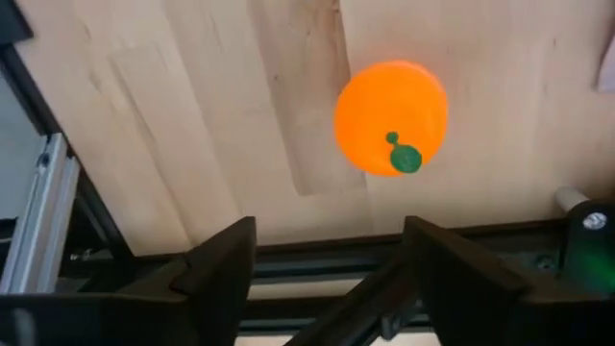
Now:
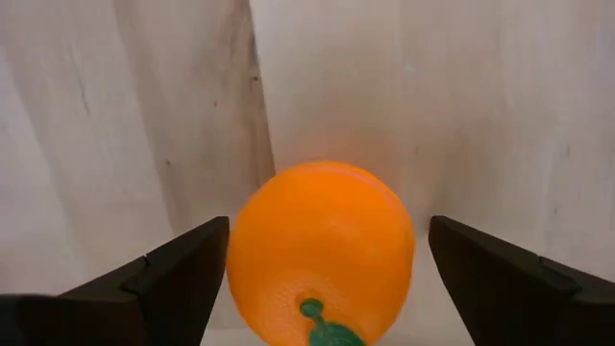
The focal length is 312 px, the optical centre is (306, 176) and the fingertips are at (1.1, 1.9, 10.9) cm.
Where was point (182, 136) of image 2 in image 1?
[285, 58]
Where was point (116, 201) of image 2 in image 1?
[240, 111]
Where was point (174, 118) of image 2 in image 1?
[280, 46]
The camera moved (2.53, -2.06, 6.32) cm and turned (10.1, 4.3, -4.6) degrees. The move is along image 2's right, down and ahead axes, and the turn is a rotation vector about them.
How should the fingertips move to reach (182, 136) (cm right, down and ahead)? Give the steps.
In image 1: (285, 58)
Lens distortion: small
With the camera's turn undone = (285, 58) rotated by (-10.1, -4.3, 4.6) degrees = (270, 115)
Parallax in x = 270 − 182 = 88 px
Pixels from centre = 270 − 306 = -36 px
Depth = (focal length × move right − pixels from centre × move ahead) / parallax = (312 × 2.53 − (-36) × 6.32) / 88 = (789.36 − (-227.52)) / 88 = 1016.88 / 88 = 11.6 cm
Right of the camera = (x − centre x) × depth / focal length = (182 − 306) × 11.6 / 312 = -4.6 cm
Down from the camera = (y − centre y) × depth / focal length = (136 − 176) × 11.6 / 312 = -1.5 cm
Offset = (right, down, depth) − fingertips = (-4.6, -1.5, 11.6) − (1.1, 1.9, 10.9) = (-5.7, -3.4, 0.7) cm
Is that point where the fingertips would close? no
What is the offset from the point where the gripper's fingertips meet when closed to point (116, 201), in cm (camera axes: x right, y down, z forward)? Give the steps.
In image 1: (240, 111)
Lens distortion: small
With the camera's turn undone = (240, 111) rotated by (-10.1, -4.3, 4.6) degrees = (220, 160)
Parallax in x = 220 − 116 = 104 px
Pixels from centre = 220 − 306 = -86 px
Depth = (focal length × move right − pixels from centre × move ahead) / parallax = (312 × 2.53 − (-86) × 6.32) / 104 = (789.36 − (-543.52)) / 104 = 1332.88 / 104 = 12.8 cm
Right of the camera = (x − centre x) × depth / focal length = (116 − 306) × 12.8 / 312 = -7.8 cm
Down from the camera = (y − centre y) × depth / focal length = (201 − 176) × 12.8 / 312 = 1.0 cm
Offset = (right, down, depth) − fingertips = (-7.8, 1.0, 12.8) − (1.1, 1.9, 10.9) = (-8.9, -0.9, 1.9) cm
Is that point where the fingertips would close? no
